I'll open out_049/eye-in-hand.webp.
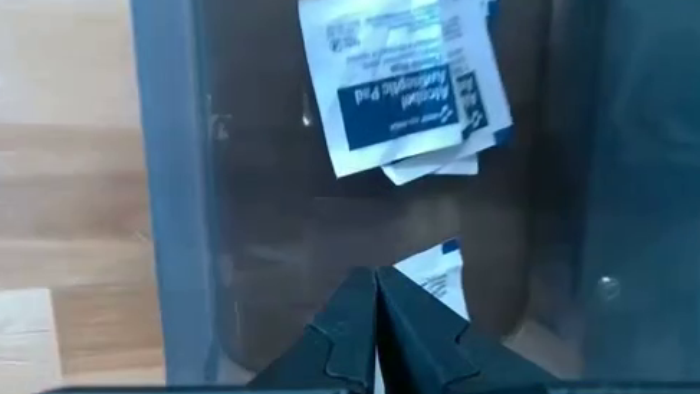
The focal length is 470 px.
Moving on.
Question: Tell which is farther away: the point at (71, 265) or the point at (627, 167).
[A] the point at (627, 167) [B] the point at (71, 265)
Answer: [A]

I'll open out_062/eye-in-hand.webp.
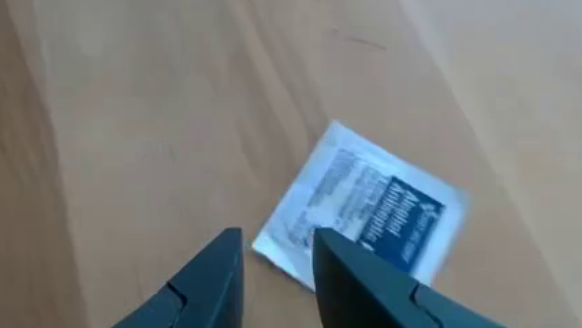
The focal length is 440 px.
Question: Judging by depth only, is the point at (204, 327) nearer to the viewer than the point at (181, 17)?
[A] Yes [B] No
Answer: [A]

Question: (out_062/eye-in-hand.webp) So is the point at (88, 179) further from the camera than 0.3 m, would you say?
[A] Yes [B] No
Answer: [B]

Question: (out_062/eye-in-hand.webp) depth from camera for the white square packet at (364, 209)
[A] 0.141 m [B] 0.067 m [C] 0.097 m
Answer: [A]

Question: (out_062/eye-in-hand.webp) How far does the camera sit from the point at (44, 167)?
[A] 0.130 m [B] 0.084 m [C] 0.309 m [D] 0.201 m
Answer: [A]

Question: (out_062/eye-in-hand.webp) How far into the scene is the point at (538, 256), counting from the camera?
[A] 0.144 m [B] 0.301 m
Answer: [A]

